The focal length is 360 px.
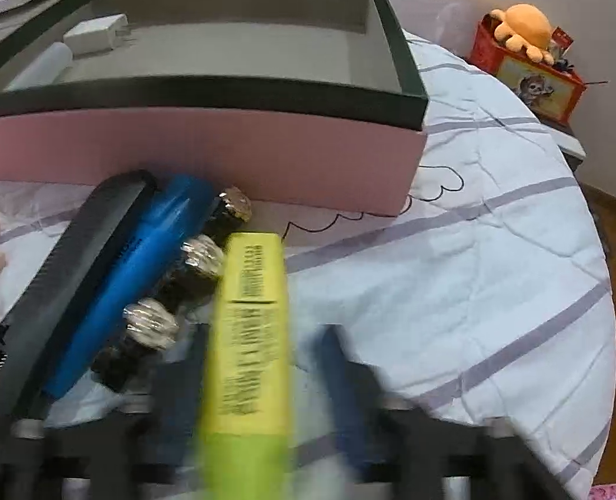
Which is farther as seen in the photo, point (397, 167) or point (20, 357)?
point (397, 167)

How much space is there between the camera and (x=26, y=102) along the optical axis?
0.12 m

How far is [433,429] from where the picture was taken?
0.07m

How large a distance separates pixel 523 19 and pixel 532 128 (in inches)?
32.28

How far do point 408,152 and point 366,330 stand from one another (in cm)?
6.7

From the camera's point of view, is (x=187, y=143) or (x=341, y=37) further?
(x=341, y=37)

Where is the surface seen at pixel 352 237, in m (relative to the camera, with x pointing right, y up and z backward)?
(0.018, 0.005, -0.149)

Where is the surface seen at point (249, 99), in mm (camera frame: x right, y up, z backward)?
(-20, 53, -119)

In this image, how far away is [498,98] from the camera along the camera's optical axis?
23.6cm

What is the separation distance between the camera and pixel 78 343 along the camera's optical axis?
102mm

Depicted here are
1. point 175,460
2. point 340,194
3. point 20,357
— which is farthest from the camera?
point 340,194

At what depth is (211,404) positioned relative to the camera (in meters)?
0.09

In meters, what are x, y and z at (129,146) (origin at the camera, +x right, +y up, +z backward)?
(-0.076, 0.045, -0.138)

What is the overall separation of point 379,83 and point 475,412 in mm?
173

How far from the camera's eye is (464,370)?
118mm

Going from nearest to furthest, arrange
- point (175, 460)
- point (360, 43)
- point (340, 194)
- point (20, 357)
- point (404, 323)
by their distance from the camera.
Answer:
point (175, 460) < point (20, 357) < point (404, 323) < point (340, 194) < point (360, 43)

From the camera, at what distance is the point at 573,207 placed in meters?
0.18

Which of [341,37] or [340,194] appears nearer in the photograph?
[340,194]

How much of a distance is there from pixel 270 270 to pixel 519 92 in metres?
1.04

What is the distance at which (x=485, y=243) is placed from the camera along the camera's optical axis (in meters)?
0.15

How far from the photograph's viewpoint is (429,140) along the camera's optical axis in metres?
0.19

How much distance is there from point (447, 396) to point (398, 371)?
20mm

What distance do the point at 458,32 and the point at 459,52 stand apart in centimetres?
7.2
